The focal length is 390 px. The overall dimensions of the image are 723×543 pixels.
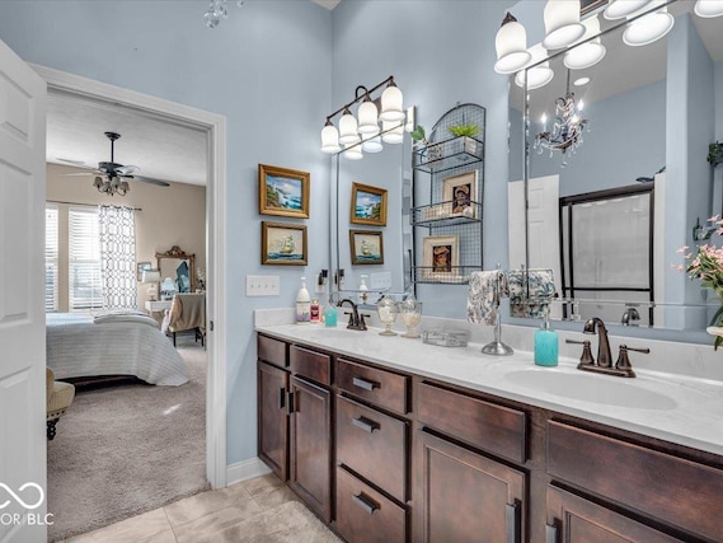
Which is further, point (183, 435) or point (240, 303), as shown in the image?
point (183, 435)

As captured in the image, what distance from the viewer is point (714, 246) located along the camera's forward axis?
1.15 m

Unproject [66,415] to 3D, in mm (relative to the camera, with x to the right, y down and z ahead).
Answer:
(-2453, 1194, 3212)

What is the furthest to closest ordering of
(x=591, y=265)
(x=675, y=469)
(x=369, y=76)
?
1. (x=369, y=76)
2. (x=591, y=265)
3. (x=675, y=469)

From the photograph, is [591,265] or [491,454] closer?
[491,454]

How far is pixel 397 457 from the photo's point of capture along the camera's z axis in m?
1.35

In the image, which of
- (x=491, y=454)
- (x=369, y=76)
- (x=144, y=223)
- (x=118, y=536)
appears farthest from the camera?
(x=144, y=223)

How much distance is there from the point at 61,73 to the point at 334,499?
2270 mm

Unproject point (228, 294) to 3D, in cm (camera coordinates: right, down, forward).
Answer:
(-78, 13, 225)

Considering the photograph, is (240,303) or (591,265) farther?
(240,303)

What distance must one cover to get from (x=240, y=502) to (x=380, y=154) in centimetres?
209

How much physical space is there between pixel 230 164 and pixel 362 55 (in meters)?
1.12

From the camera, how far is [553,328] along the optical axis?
1.53m

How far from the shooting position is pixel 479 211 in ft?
5.94

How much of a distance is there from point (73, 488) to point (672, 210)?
3073mm

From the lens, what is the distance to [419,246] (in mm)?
2090

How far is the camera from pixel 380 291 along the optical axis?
2.32 meters

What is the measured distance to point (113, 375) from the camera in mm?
3997

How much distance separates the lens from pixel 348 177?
2531mm

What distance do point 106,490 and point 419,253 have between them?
216 centimetres

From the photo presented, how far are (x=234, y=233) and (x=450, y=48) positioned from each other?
1.53 m

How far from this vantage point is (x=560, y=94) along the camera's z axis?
1508 millimetres

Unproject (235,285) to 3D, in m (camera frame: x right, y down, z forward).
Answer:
(-0.74, 0.08, 2.28)
